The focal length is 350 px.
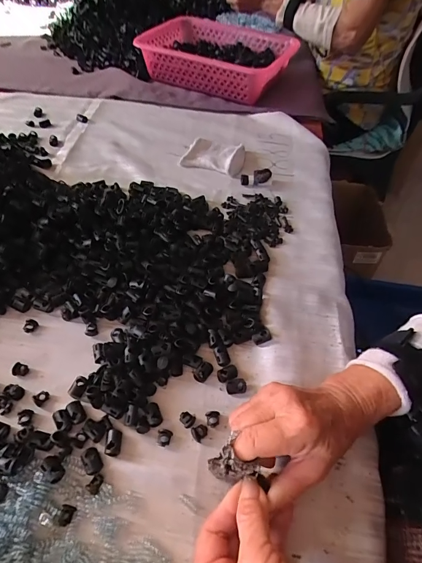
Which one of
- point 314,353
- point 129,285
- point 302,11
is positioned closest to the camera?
point 314,353

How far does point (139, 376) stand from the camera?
32.8 centimetres

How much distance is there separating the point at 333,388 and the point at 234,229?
0.237 meters

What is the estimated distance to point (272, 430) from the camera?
25.1 centimetres

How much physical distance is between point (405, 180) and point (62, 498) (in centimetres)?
122.8

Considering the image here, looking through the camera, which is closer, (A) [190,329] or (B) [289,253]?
(A) [190,329]

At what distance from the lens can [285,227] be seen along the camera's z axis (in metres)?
0.462

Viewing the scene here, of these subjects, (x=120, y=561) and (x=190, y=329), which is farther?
(x=190, y=329)

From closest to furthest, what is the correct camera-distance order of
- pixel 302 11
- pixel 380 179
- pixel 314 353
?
pixel 314 353 → pixel 302 11 → pixel 380 179

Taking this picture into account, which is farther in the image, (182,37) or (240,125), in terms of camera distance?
(182,37)

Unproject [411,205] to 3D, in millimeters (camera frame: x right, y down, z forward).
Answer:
(707, -267, 1218)

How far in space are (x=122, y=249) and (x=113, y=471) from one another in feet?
0.772

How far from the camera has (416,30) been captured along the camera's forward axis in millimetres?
522

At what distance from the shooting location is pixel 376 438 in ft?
1.036

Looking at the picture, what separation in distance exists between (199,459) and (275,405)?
0.298 feet

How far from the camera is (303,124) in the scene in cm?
55.9

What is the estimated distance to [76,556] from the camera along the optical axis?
25.0cm

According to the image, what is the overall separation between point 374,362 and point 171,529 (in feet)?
0.706

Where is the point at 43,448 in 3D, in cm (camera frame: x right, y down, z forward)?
(-14.3, 14.2, 29.4)

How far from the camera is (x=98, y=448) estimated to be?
0.299 meters

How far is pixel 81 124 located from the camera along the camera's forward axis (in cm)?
61.3

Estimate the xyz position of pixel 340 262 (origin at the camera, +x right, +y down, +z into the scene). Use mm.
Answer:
(159, -24, 425)

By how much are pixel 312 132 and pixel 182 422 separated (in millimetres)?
482
